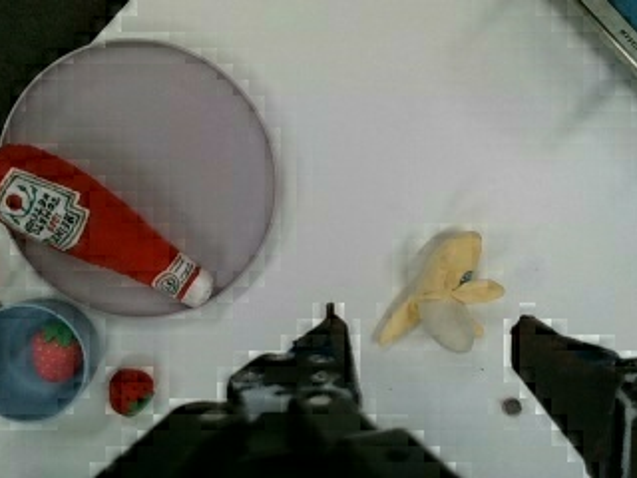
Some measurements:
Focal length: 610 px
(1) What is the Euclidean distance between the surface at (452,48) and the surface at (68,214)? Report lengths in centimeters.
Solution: Approx. 37.8 cm.
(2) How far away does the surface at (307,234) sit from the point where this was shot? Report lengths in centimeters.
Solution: Approx. 58.0 cm.
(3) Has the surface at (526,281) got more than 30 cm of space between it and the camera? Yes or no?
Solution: Yes.
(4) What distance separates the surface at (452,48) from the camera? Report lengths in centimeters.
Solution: Approx. 58.5 cm.
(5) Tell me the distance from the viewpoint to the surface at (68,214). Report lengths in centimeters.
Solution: Approx. 49.3 cm.
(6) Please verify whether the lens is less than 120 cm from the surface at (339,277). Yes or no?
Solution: Yes.
